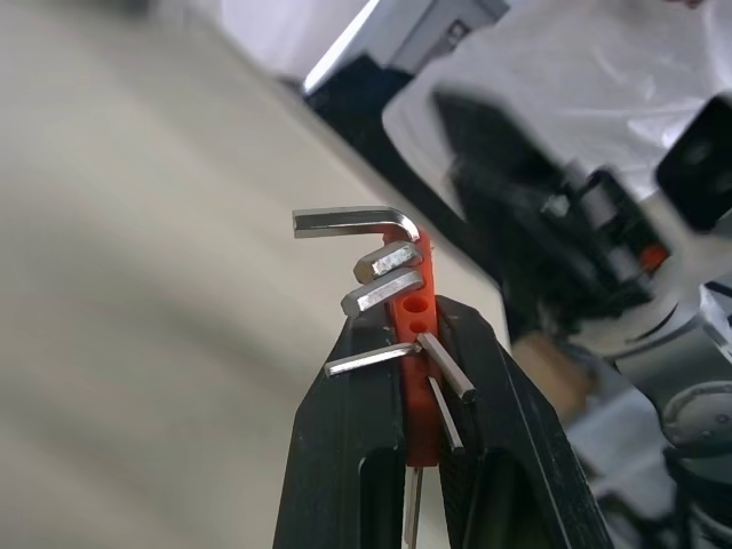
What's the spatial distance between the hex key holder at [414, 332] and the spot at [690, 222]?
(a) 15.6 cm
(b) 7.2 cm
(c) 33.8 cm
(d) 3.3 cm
(a) 15.6 cm
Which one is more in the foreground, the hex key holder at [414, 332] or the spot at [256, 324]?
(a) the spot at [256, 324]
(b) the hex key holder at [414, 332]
(b) the hex key holder at [414, 332]
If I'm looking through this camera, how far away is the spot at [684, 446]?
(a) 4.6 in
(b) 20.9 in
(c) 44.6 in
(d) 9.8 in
(d) 9.8 in
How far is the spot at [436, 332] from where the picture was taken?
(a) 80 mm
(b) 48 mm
(a) 80 mm
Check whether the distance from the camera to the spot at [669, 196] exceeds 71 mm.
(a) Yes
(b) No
(a) Yes
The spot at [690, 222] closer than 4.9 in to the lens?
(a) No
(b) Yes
(a) No
